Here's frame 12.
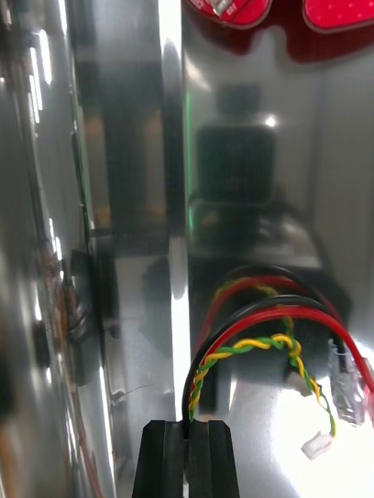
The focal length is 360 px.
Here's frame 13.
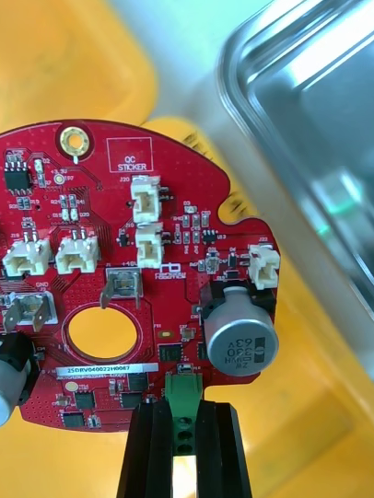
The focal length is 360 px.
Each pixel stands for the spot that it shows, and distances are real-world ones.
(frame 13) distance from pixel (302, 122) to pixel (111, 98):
14.2 cm
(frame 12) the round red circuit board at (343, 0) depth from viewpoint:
6.7 cm
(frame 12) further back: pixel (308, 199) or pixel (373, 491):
pixel (373, 491)
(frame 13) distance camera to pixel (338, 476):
28.3 cm
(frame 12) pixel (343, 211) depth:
9.2 cm
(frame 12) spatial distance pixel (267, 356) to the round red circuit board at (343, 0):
8.6 cm
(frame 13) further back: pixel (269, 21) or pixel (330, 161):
pixel (330, 161)
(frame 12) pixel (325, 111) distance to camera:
8.7 cm
